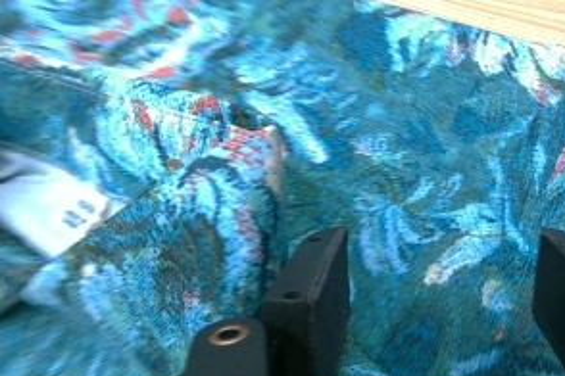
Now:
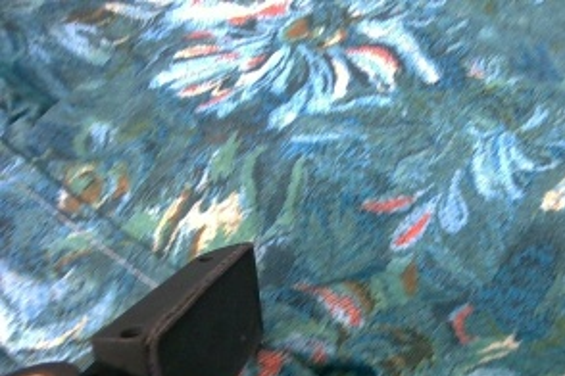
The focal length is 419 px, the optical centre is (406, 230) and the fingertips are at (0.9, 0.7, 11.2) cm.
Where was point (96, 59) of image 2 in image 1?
out of view
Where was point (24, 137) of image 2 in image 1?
out of view
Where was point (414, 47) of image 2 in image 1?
[303, 126]
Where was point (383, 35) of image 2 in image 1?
[272, 112]
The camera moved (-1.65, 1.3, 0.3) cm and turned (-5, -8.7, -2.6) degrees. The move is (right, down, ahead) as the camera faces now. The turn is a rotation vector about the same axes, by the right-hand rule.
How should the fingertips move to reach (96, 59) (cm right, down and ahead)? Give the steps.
Match in image 1: out of view, so can't triangulate
Depth ~ 18.1 cm
Right of the camera ~ -13.5 cm
Down from the camera ~ -7.5 cm
From the fingertips = (right, down, depth) - fingertips = (-13.5, -7.5, 18.1) - (0.9, 0.7, 11.2) = (-14.4, -8.2, 6.9) cm
Would the fingertips close on that exact spot? no
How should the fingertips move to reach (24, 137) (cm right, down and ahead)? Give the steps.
Match in image 1: out of view, so can't triangulate
Depth ~ 16.1 cm
Right of the camera = (x - centre x) * depth / focal length = (24 - 406) * 16.1 / 419 = -14.7 cm
Down from the camera = (y - centre y) * depth / focal length = (137 - 230) * 16.1 / 419 = -3.6 cm
From the fingertips = (right, down, depth) - fingertips = (-14.7, -3.6, 16.1) - (0.9, 0.7, 11.2) = (-15.6, -4.3, 4.9) cm
Would the fingertips close on that exact spot? no
